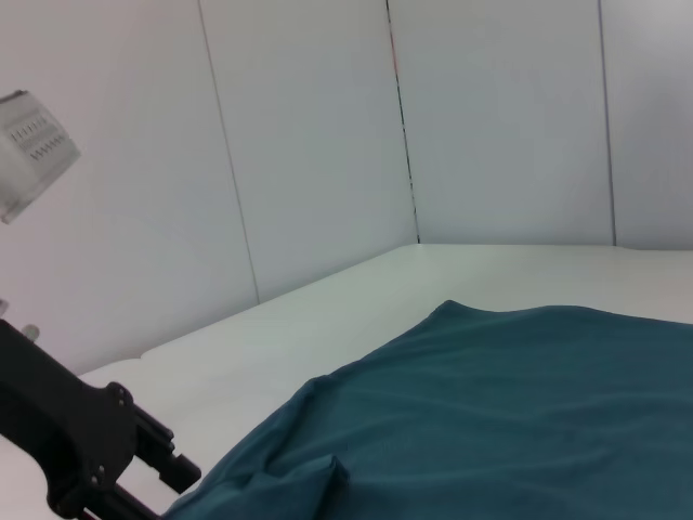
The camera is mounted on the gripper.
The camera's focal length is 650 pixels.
[request] Less than 90 inches between the lens and the surface at (591, 113)? Return a boolean.
[reply] True
[request] Please compare the surface at (655, 291) and the surface at (265, 291) and say which is nearer to the camera.
[reply] surface at (655, 291)
[request] Report the point-to-point distance between the surface at (655, 291) and the surface at (408, 297). Measure in inches.
[reply] 12.1
[request] Tell me which of the surface at (403, 190) and the surface at (408, 297) is more distant from the lens.
[reply] surface at (403, 190)
